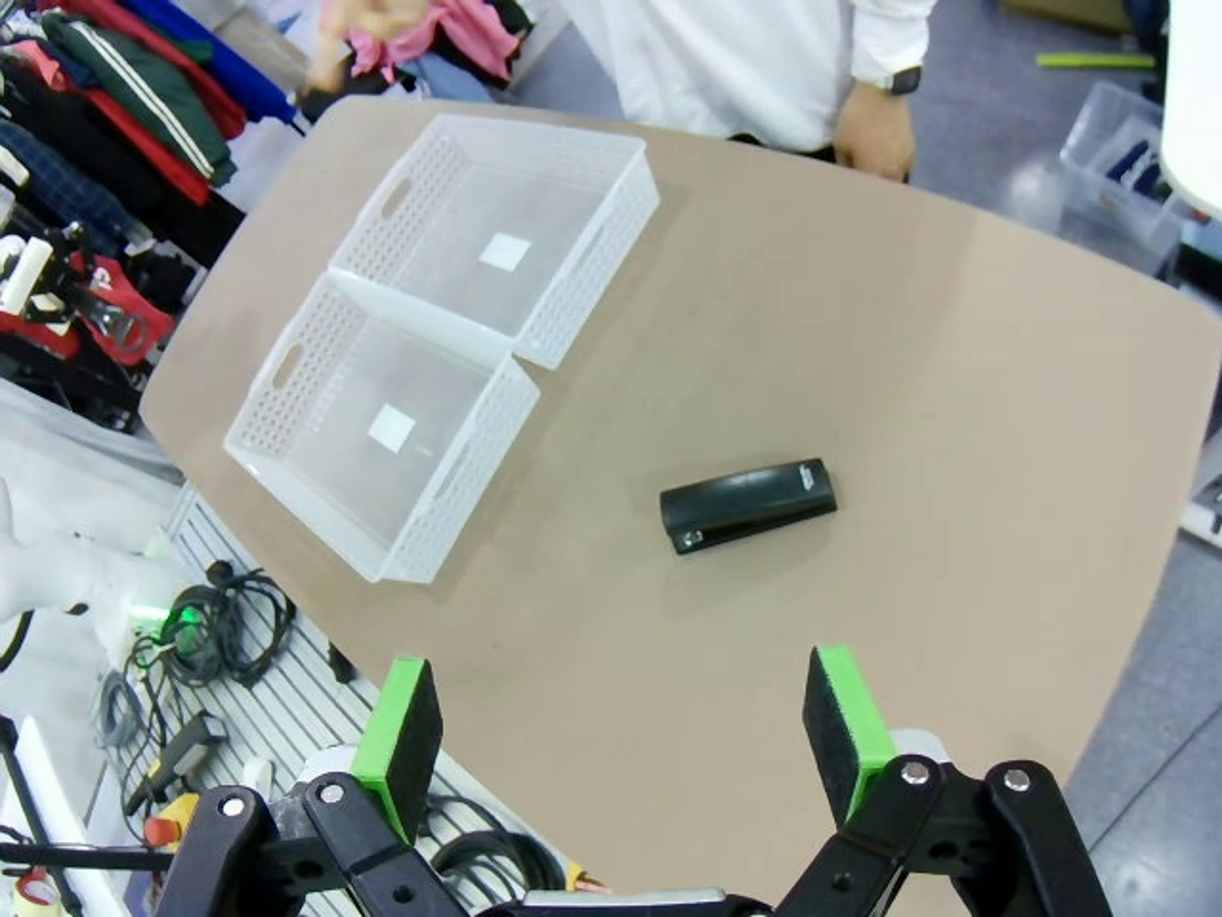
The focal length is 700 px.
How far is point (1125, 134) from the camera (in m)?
1.249
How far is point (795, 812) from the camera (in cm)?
40.9
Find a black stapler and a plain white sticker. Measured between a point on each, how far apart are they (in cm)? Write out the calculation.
Black stapler: pixel (707, 514), depth ≈ 45.6 cm
Plain white sticker: pixel (506, 249), depth ≈ 66.7 cm
Offset in the image plane ≈ 30.2 cm
Depth offset = 66.7 - 45.6 = 21.1 cm
Distance = √(offset in the image plane² + depth offset²) = √(30.2² + 21.1²) = 36.8 cm
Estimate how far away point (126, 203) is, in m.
1.453
